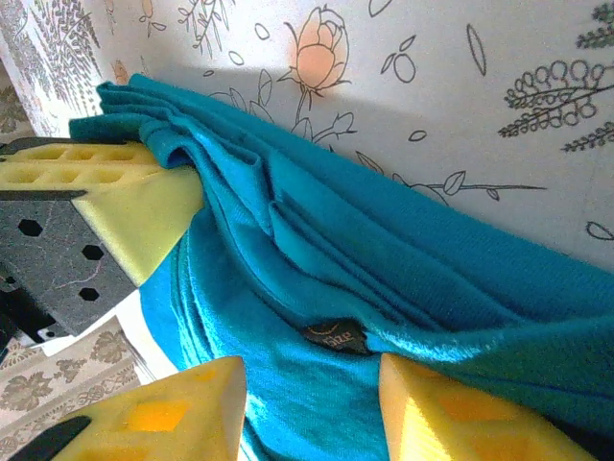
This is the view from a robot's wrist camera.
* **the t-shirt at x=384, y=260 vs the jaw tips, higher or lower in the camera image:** Higher.
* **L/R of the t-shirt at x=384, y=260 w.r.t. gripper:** Right.
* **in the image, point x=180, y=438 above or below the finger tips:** Below.
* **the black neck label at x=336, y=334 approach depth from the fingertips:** 0.6 centimeters.
